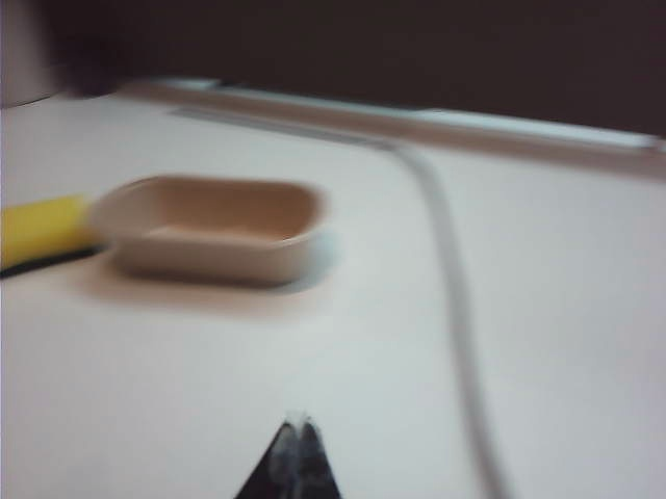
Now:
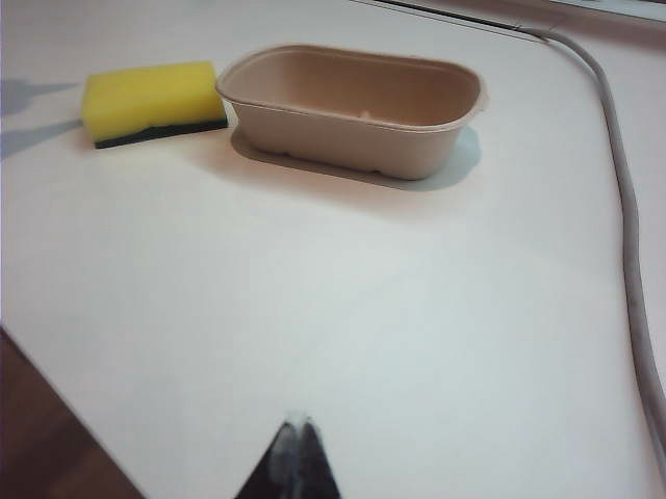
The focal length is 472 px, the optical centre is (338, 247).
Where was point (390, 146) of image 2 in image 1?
[254, 259]
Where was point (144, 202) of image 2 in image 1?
[17, 338]
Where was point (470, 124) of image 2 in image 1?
[323, 231]
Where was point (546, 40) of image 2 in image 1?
[387, 151]
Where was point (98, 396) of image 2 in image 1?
out of view
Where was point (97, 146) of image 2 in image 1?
out of view
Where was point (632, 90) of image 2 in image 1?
[454, 189]
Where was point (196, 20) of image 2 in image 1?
[70, 150]
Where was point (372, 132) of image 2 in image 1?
[236, 250]
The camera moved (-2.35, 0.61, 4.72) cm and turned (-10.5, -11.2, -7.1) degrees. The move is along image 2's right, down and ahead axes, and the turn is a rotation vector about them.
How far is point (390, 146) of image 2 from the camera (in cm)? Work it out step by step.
In image 1: (254, 259)
Lens distortion: small
With the camera's turn undone = (254, 259) rotated by (10.5, 11.2, 7.1) degrees = (351, 168)
Disparity in x = 351 - 390 = -39 px
Pixels from centre = 351 - 338 = 13 px
Depth = (focal length · move right - pixels from centre · move ahead) / disparity = (472 · (-2.35) - 13 · 4.72) / (-39) = (-1109.2 - 61.36) / (-39) = -1170.56 / (-39) = 30.0 cm
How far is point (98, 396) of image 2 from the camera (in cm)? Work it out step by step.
In image 1: out of view, so can't triangulate
Depth by eye ≈ 21.3 cm
